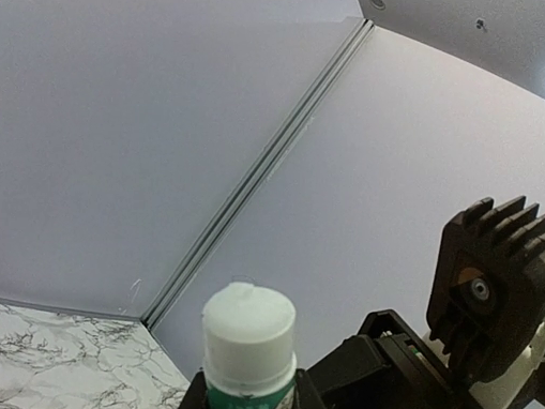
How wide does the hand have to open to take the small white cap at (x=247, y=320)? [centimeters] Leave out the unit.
1.6

